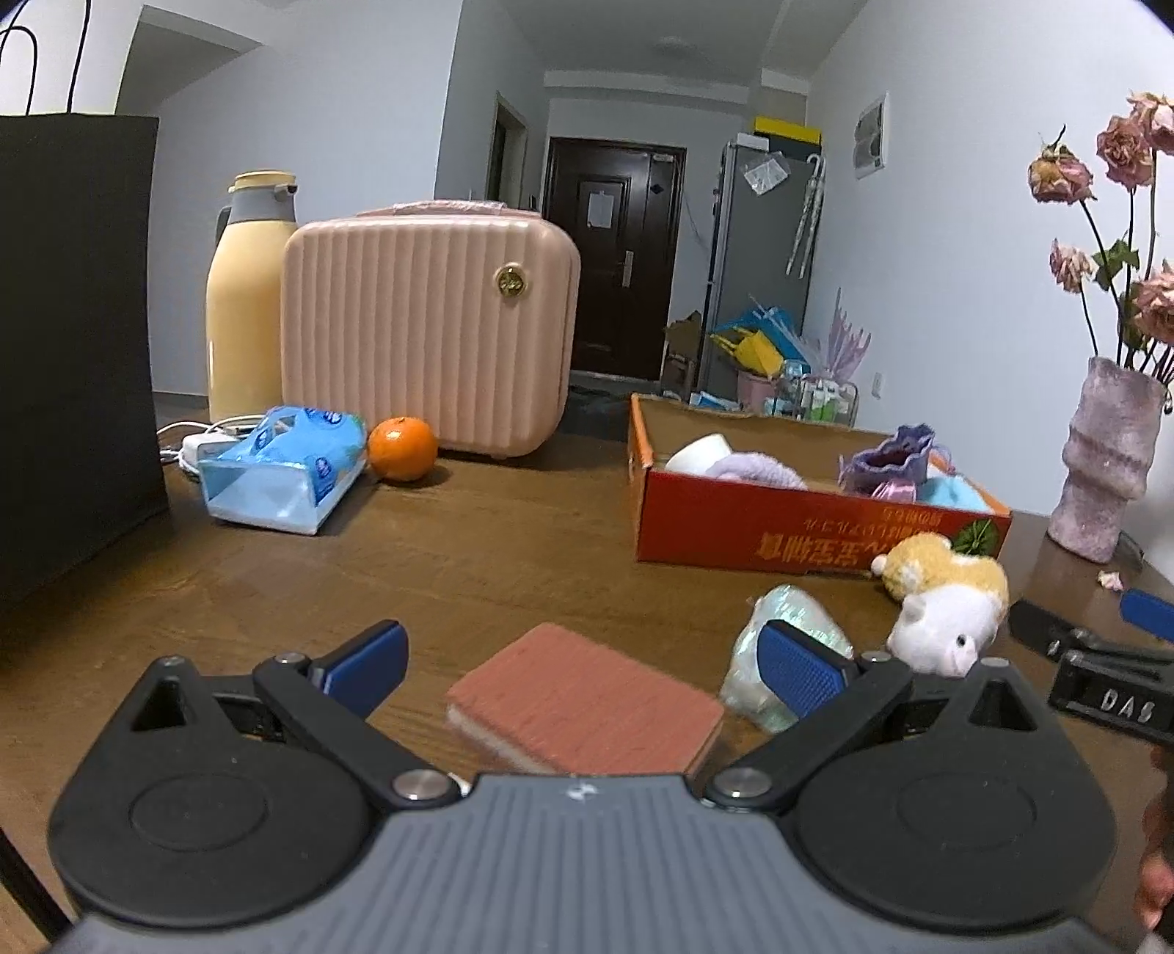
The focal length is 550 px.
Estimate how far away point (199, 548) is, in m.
0.33
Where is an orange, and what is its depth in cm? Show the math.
Location: (402, 448)
Edge pixels: (402, 416), (402, 483)
Size in the image = 483 - 416 = 67 px
Actual size: about 5.9 cm
Depth = focal length * actual size / size in the image = 550 * 5.9 / 67 = 48.4 cm
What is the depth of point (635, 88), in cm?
361.8
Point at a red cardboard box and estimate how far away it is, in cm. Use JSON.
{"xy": [800, 536], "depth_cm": 37.4}
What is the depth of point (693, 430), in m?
0.58
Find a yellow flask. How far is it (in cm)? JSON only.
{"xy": [246, 294], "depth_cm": 50.3}
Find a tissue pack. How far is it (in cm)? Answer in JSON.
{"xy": [283, 467], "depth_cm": 34.8}
